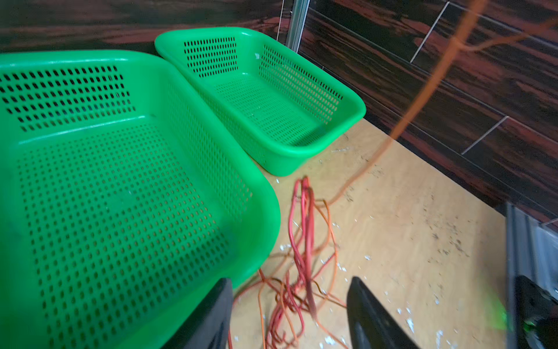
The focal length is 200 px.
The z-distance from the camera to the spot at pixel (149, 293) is 0.209m.
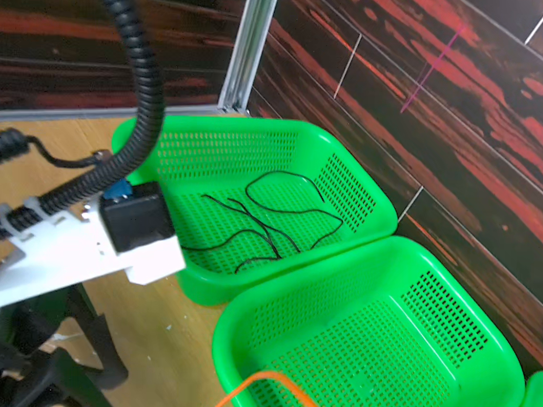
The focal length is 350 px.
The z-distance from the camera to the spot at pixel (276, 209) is 0.618m.
